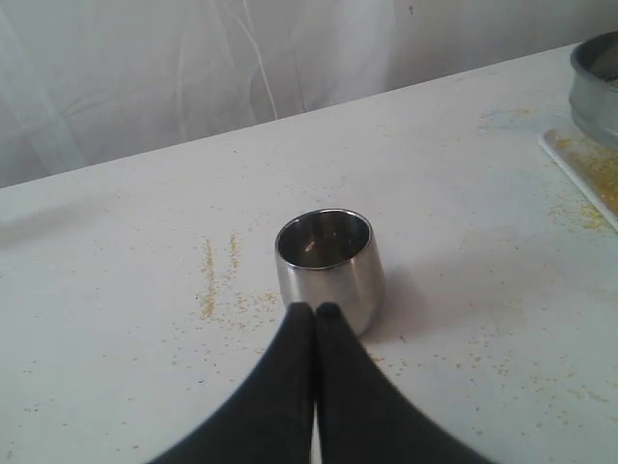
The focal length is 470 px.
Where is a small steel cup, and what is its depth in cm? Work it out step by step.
Location: (326, 255)
Edges: (279, 283), (381, 264)
Size in pixels = √((381 − 279)² + (283 − 264)²) = 104 px
Physical size ≈ 7.1 cm
Depth = focal length × physical size / size in pixels = 470 × 7.1 / 104 = 32.1 cm
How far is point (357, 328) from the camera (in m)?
0.327
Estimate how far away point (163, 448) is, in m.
0.294
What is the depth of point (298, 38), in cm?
74.0
